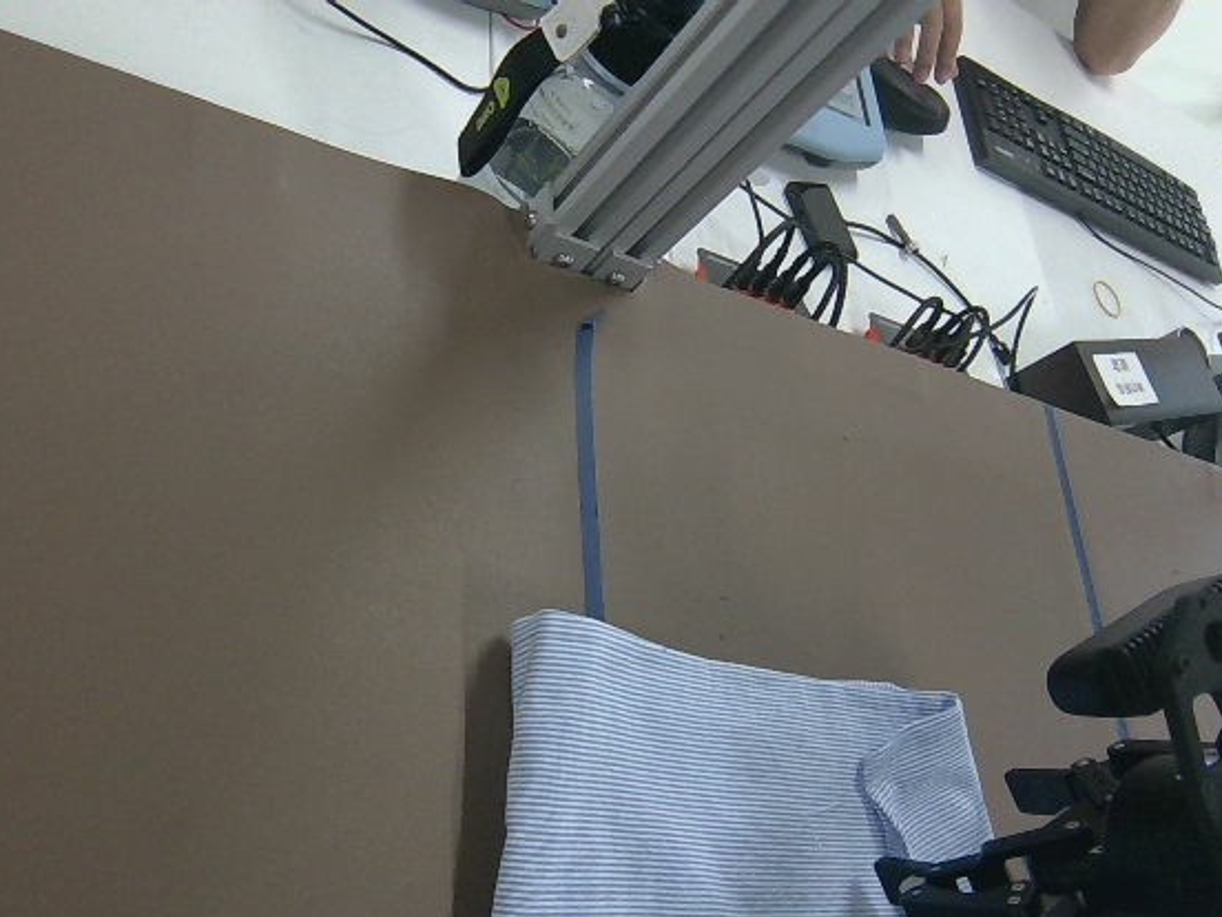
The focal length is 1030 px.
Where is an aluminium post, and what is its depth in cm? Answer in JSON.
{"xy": [700, 109], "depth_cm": 43.5}
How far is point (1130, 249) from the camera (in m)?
1.18
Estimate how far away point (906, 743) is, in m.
0.53
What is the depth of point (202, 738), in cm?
36.1
